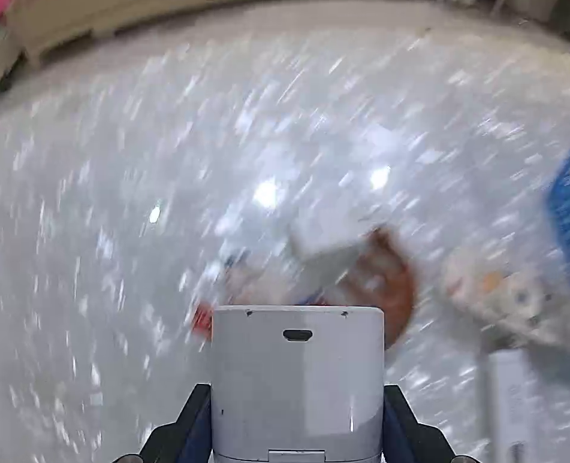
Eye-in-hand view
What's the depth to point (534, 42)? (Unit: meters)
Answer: Roughly 1.276 meters from the viewpoint.
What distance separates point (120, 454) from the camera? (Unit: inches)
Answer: The camera is 8.5 inches from point (120, 454).
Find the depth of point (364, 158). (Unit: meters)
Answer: Approximately 0.327 meters.
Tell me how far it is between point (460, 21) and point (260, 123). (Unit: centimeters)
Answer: Around 148.7 centimeters.
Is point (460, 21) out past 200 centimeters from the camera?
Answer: No.
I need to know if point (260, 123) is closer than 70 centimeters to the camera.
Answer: Yes.
